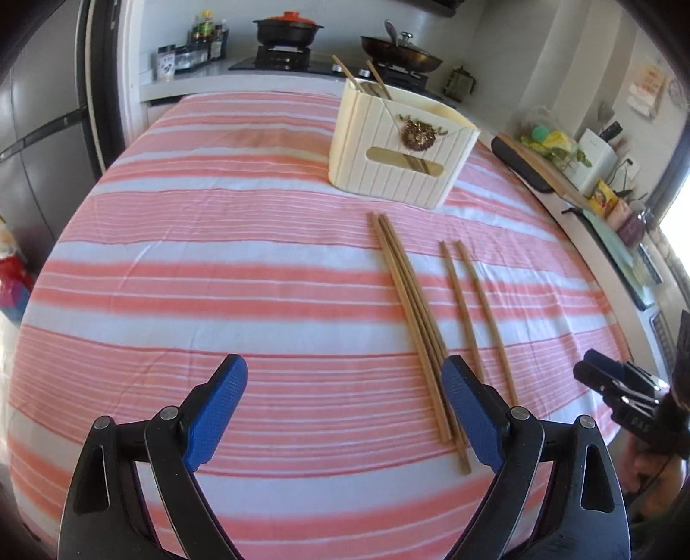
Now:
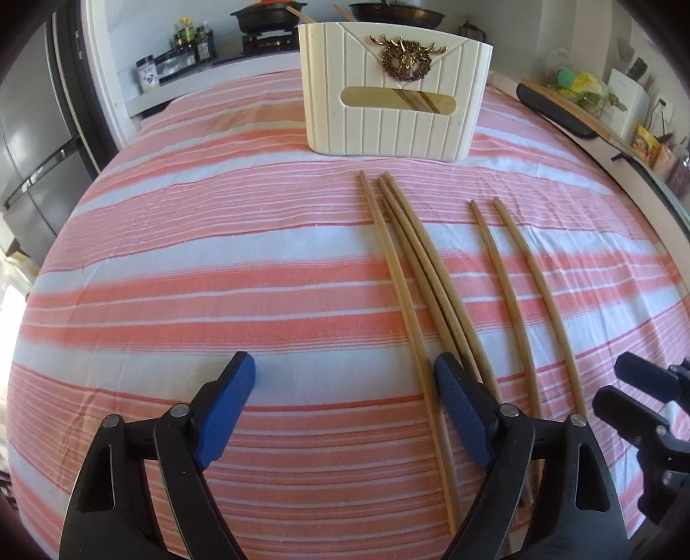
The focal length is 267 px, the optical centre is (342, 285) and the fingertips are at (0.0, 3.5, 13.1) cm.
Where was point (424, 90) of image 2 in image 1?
[424, 158]
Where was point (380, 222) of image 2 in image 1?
[387, 249]
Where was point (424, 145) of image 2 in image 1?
[414, 196]
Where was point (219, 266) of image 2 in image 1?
[277, 263]
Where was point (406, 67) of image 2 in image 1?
[417, 142]
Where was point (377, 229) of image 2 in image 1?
[385, 254]
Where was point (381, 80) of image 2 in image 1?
[397, 146]
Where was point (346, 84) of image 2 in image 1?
[373, 145]
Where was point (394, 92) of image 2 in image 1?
[403, 156]
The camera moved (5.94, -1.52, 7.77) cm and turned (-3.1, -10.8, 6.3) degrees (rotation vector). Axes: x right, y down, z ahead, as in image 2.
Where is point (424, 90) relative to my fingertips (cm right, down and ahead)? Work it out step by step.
Match in image 1: (424, 158)
Lens distortion: too large to triangulate
Depth by eye ≈ 16.4 cm
Right of the camera ≈ 6.6 cm
Down from the camera ≈ -15.6 cm
From the fingertips = (right, down, depth) - fingertips = (6.6, -15.6, 16.4) - (0.0, 3.5, 13.1) = (6.6, -19.1, 3.3) cm
Would closing now pinch that exact spot? no
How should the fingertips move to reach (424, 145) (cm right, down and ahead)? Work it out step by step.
Match in image 1: (414, 196)
Lens distortion: too large to triangulate
Depth by eye ≈ 20.9 cm
Right of the camera ≈ 7.4 cm
Down from the camera ≈ -12.6 cm
From the fingertips = (right, down, depth) - fingertips = (7.4, -12.6, 20.9) - (0.0, 3.5, 13.1) = (7.4, -16.1, 7.8) cm
Would closing now pinch that exact spot? no
